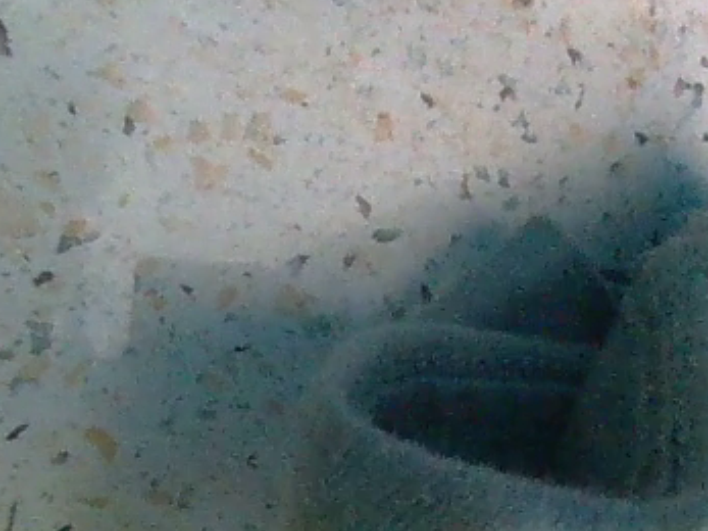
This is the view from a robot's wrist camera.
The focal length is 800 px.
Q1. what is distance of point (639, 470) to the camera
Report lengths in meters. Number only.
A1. 0.077

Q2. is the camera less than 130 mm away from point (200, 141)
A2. yes

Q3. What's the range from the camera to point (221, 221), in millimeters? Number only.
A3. 86

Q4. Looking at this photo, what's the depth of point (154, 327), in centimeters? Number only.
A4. 8.4

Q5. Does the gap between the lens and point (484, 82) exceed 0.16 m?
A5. no

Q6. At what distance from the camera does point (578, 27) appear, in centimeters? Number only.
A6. 10.2

